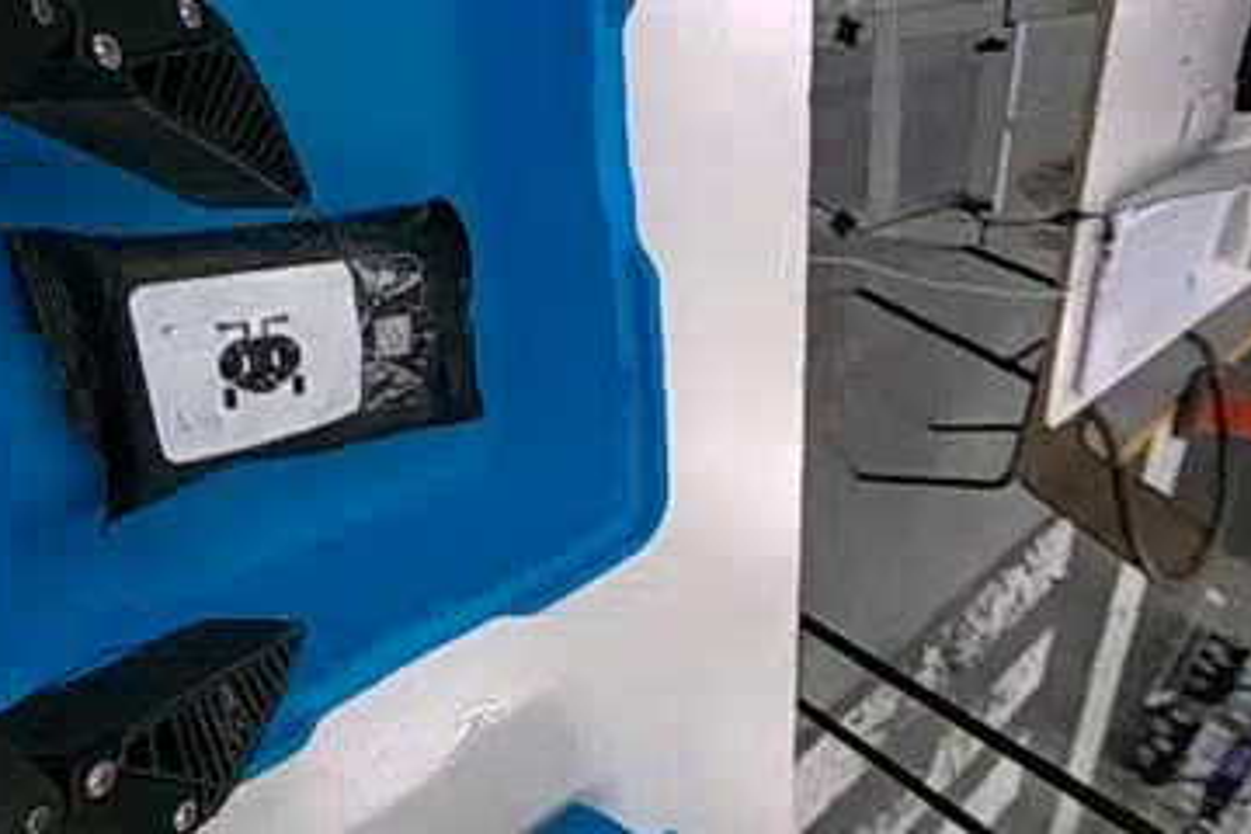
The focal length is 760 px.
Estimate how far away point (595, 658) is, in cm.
44.1
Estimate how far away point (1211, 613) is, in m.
6.615
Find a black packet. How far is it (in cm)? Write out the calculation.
Pixel: (255, 342)
Edges: (60, 373), (469, 344)
Size in the image = √((469 − 60)² + (373 − 344)²) = 410 px
Actual size ≈ 13.0 cm
Depth = focal length × actual size / size in the image = 760 × 13.0 / 410 = 24.1 cm
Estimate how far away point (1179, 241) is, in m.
0.983
